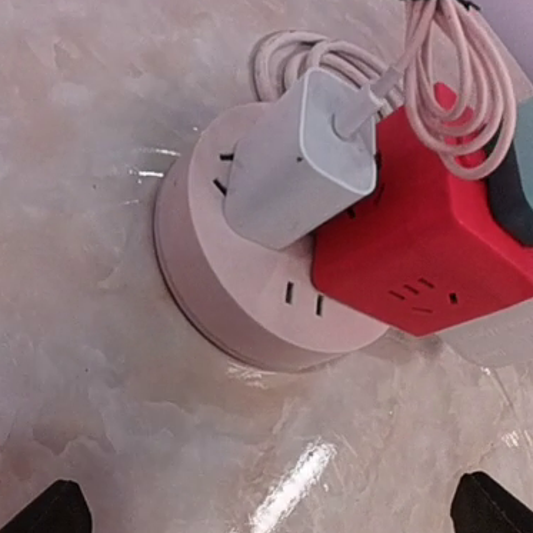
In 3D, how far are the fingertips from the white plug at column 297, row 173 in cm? 8.3 centimetres
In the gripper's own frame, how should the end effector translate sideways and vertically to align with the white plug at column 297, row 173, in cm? 0.8 centimetres right / 4.8 centimetres up
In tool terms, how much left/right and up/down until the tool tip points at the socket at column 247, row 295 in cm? 0.5 centimetres left / 0.9 centimetres up
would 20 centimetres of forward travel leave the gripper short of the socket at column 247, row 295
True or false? False
